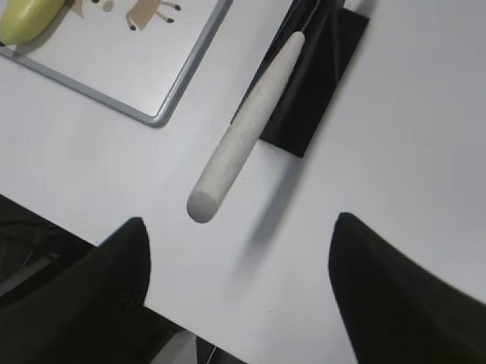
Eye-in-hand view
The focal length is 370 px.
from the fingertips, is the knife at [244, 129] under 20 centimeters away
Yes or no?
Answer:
Yes
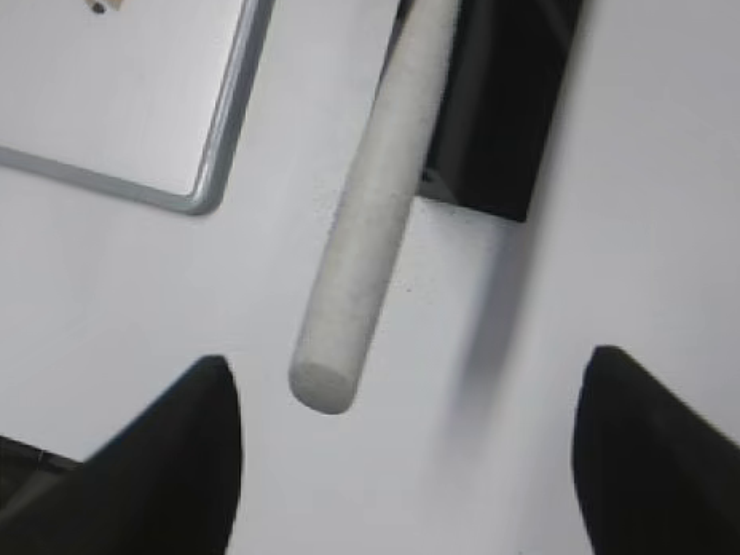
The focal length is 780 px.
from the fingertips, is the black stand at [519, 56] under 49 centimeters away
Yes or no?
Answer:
Yes
